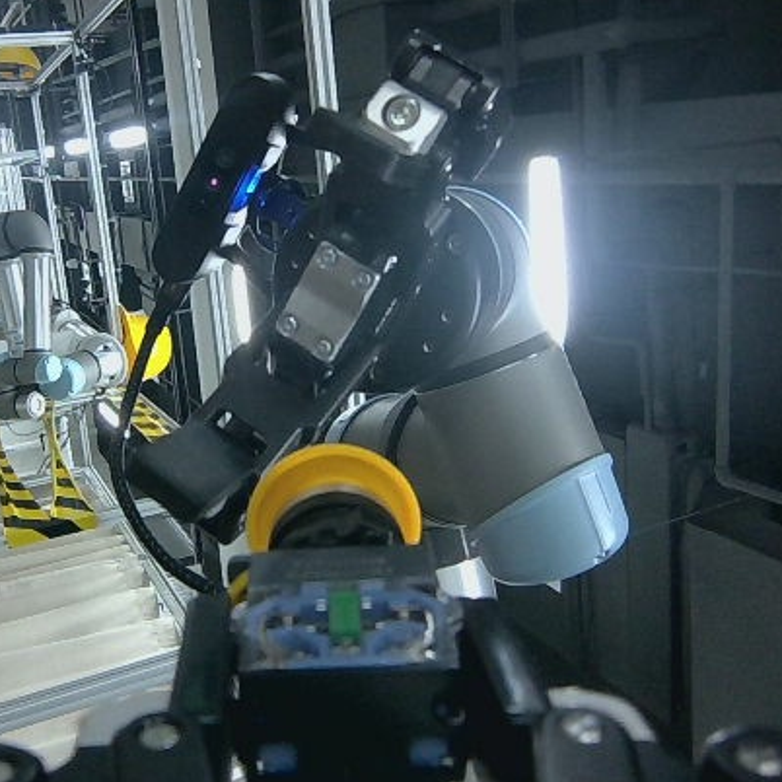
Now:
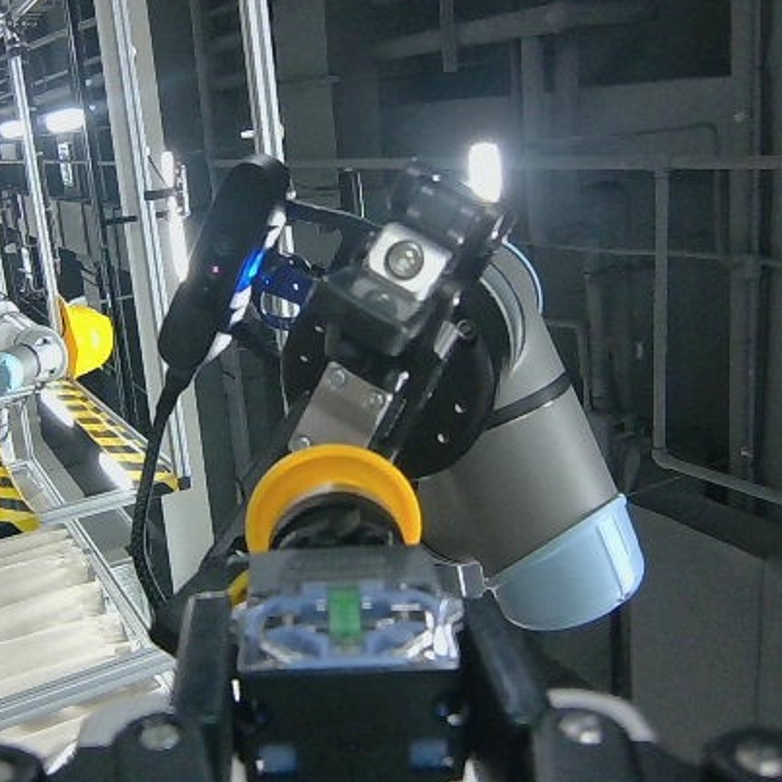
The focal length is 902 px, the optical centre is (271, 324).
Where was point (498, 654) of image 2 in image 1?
on the gripper
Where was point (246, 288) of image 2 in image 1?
moved
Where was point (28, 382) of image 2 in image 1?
[89, 387]
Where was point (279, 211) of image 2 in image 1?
moved
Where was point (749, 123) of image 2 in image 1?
out of view
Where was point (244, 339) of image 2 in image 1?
moved
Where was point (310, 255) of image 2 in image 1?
moved
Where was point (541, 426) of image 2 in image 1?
moved
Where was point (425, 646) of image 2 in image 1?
moved
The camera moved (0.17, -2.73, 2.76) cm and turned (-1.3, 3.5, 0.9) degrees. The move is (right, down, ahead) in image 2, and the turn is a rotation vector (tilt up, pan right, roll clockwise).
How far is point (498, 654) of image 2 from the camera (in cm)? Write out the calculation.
Match in image 1: it moves with the camera, so can't triangulate
Depth by eye: about 12.9 cm
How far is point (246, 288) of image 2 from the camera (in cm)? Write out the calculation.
Match in image 1: it moved, so can't triangulate
Depth by eye: about 33.8 cm
